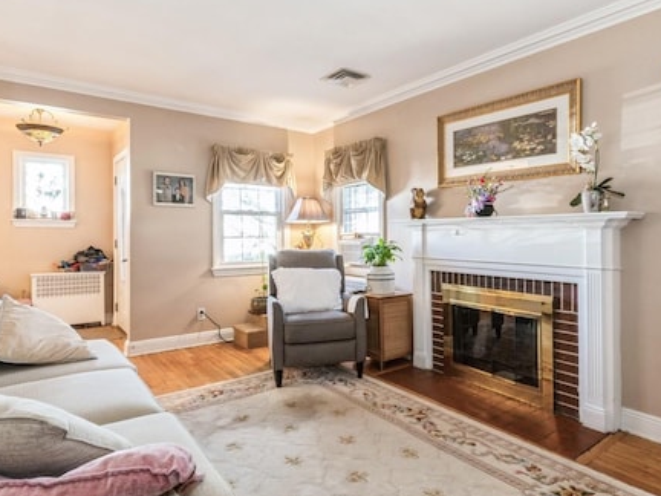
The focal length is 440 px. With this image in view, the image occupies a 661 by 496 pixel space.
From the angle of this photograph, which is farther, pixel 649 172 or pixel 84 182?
pixel 84 182

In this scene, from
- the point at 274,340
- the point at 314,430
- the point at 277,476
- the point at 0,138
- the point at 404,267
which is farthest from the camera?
the point at 0,138

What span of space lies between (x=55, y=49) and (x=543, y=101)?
3.55 metres

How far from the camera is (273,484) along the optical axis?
6.98ft

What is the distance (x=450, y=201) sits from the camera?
3.72 m

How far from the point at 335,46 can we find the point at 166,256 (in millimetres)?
2727

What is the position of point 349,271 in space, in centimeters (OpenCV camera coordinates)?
(23, 26, 492)

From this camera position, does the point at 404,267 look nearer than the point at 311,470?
No

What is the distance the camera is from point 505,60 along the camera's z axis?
3.20 m

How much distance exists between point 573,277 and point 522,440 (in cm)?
103

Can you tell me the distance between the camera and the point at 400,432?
102 inches

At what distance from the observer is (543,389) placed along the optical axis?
2.88 m

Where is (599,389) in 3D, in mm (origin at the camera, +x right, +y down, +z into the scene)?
(1615, 847, 2587)

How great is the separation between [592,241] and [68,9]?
3.48 meters

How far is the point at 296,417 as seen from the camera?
2850 millimetres

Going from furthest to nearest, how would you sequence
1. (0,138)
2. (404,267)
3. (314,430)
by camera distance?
(0,138) → (404,267) → (314,430)

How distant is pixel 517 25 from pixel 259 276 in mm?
3663

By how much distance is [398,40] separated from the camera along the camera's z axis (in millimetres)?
3082

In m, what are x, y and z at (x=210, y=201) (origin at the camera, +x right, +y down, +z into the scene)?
(-1.30, -0.52, 4.92)

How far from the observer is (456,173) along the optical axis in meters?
3.64

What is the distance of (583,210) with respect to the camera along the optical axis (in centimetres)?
271

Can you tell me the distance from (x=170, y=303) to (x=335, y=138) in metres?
2.56

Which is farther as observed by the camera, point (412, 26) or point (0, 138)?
point (0, 138)
